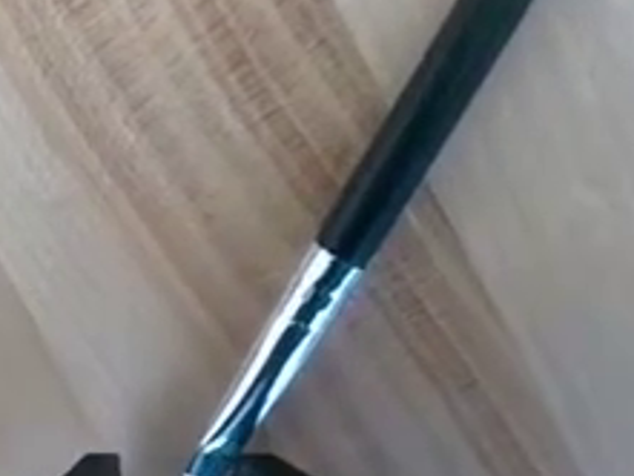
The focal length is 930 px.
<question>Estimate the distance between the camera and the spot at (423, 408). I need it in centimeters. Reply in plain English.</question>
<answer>It's about 8.5cm away.</answer>
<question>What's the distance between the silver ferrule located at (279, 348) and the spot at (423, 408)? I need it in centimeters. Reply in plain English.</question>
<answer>Approximately 1.4cm.</answer>
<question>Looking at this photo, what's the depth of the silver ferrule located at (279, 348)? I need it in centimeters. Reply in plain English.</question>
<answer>Around 8.6cm.</answer>
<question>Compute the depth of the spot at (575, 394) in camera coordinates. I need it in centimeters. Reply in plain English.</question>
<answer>I'd say 8.4cm.</answer>
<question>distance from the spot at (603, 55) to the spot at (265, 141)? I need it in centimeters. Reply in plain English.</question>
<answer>roughly 2.7cm</answer>
